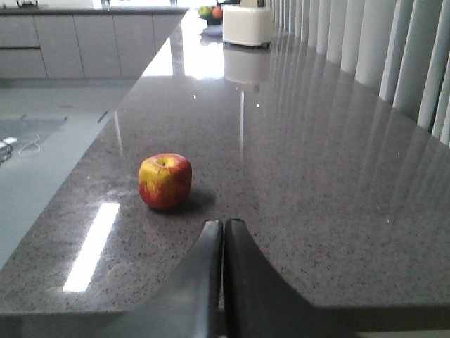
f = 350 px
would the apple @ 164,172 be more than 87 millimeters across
No
